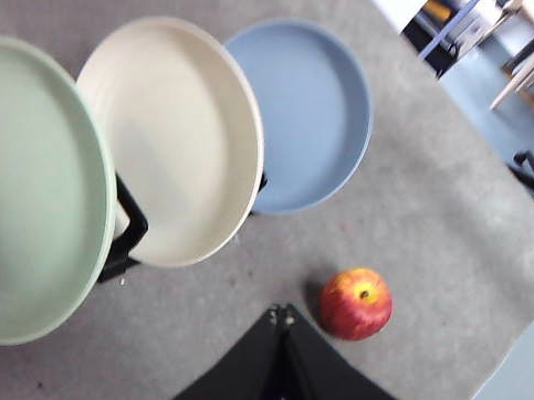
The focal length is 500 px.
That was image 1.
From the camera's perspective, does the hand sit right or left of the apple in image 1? left
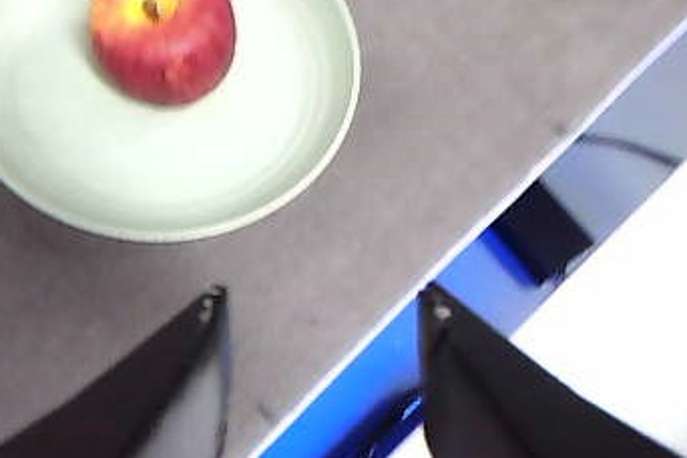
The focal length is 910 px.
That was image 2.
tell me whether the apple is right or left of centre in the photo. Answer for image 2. left
